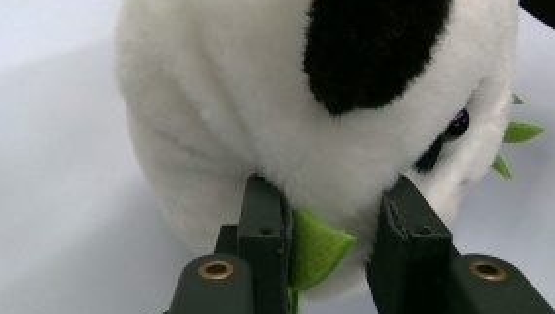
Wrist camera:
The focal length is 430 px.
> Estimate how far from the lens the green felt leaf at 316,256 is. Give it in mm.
88 millimetres.
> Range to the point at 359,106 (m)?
0.08 metres.
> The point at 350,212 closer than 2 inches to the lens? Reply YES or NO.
NO.
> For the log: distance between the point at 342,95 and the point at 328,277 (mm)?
41 millimetres.
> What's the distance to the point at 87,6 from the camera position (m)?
0.24 metres.
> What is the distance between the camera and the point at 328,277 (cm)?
10 centimetres.
